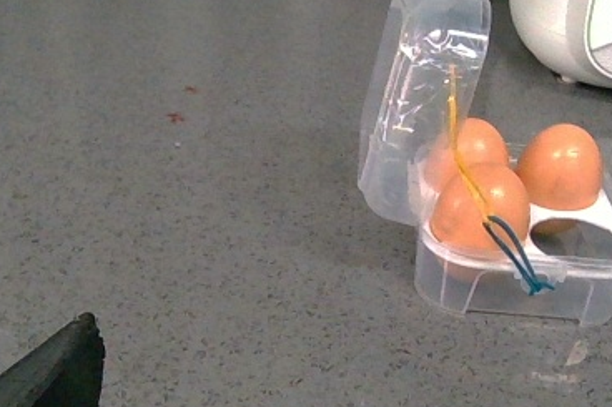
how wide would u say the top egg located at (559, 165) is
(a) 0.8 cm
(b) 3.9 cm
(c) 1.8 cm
b
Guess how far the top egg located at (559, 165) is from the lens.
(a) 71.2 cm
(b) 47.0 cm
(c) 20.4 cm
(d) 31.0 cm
d
